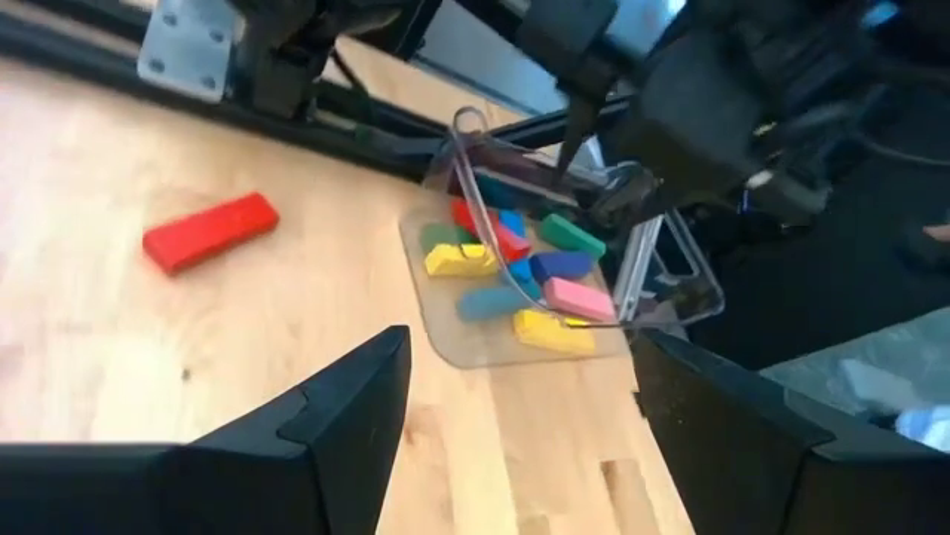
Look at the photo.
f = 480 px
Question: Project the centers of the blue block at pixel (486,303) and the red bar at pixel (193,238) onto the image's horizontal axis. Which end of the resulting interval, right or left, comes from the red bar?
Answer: left

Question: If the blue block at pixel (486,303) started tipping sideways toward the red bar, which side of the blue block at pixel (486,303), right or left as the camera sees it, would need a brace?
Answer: left

